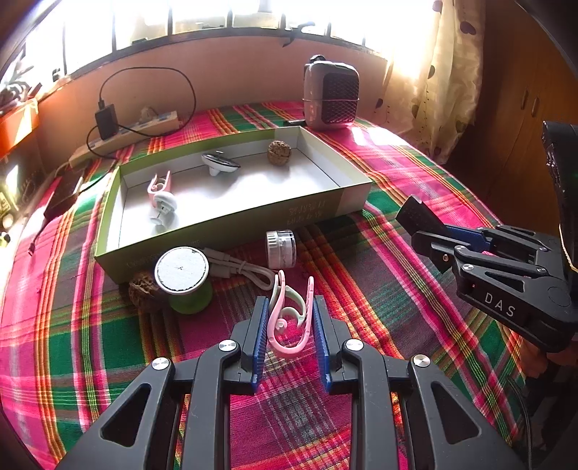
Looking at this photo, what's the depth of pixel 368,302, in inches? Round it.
6 inches.
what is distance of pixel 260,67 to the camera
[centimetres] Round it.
42 centimetres.
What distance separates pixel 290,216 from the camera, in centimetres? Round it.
17 centimetres.
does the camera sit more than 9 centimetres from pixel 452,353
Yes.
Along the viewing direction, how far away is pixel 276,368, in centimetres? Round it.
12 centimetres.
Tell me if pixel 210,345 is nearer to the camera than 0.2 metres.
Yes.
